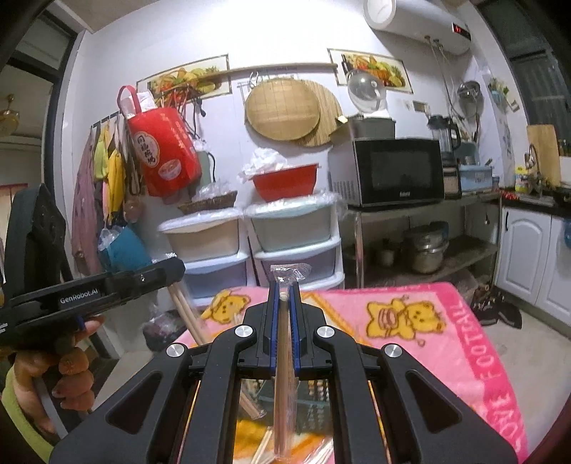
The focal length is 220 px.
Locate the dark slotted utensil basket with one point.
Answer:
(311, 399)

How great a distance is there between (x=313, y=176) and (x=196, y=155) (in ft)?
1.79

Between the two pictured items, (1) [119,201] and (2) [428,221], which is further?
(2) [428,221]

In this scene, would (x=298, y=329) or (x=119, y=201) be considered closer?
(x=298, y=329)

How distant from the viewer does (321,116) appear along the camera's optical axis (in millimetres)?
1017

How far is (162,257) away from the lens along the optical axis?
42.45 inches

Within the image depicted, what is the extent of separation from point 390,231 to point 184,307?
1248mm

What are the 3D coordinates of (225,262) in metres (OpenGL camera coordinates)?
(-0.216, -0.105, -0.803)

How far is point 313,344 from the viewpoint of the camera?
74 mm

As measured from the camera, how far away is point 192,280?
82.7cm

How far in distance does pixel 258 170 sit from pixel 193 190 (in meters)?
0.38

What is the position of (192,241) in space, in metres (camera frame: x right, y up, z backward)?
(-0.350, -0.028, -0.796)

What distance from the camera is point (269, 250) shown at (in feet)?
2.69

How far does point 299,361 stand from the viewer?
6.5 cm

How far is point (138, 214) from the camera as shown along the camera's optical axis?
3.117 feet

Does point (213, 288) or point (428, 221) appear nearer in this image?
point (213, 288)

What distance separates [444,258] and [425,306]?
29.55 inches

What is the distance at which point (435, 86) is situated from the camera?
1.05 metres
